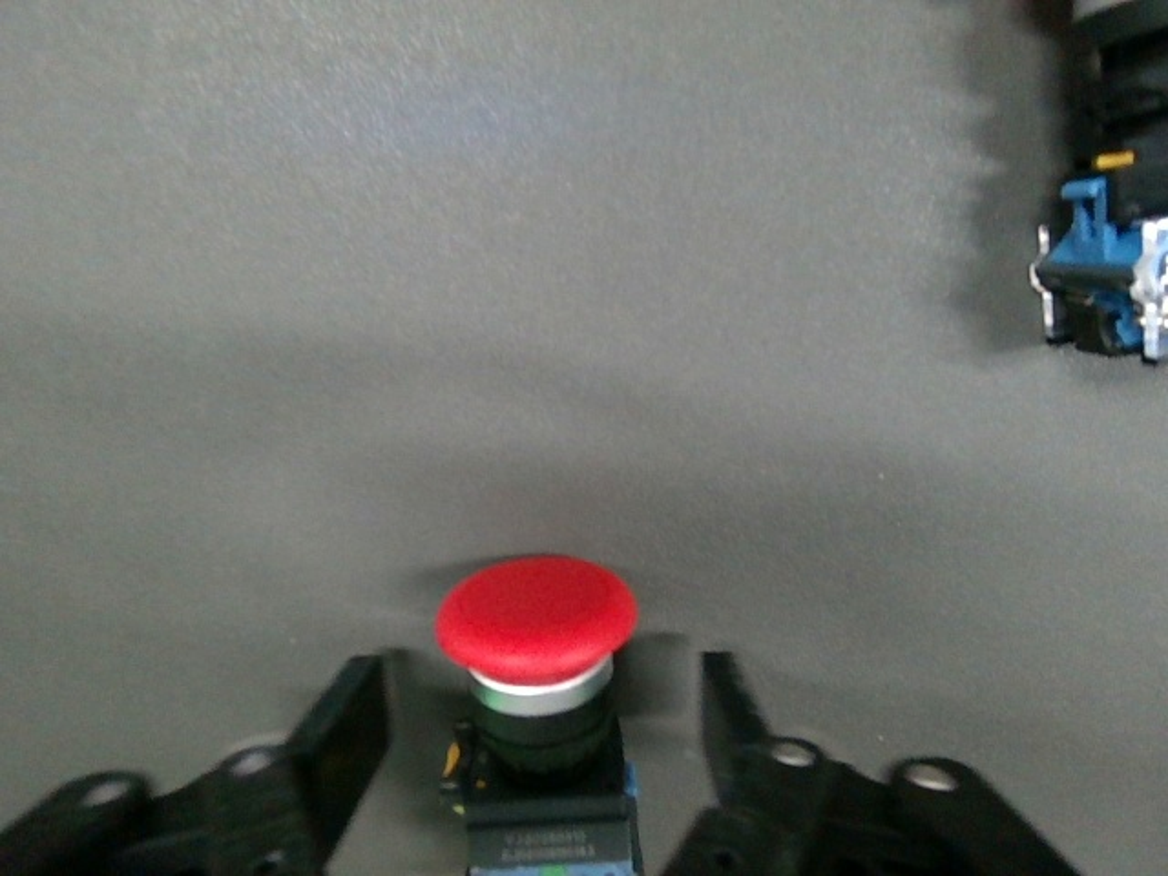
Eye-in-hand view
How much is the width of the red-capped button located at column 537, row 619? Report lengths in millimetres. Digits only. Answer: 37
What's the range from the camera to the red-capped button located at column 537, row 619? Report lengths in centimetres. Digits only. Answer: 13.2
